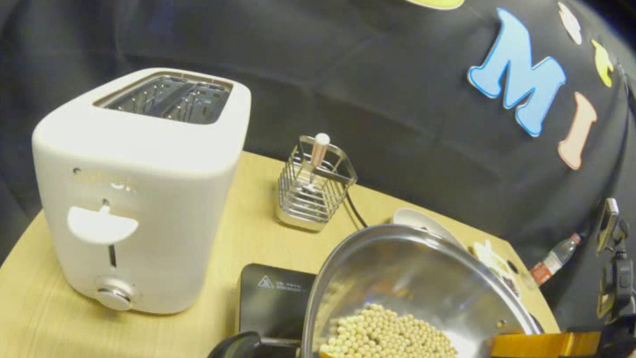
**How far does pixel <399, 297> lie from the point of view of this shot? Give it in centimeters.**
It's about 24.5 centimeters away.

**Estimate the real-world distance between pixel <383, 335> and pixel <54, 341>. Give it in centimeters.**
Estimated: 28.5 centimeters.

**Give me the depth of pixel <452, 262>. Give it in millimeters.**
Estimated at 255 millimeters.

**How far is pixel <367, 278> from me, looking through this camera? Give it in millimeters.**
Depth: 228 millimeters.

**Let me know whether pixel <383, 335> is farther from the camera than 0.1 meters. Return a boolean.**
True

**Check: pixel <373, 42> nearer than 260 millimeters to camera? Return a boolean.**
False

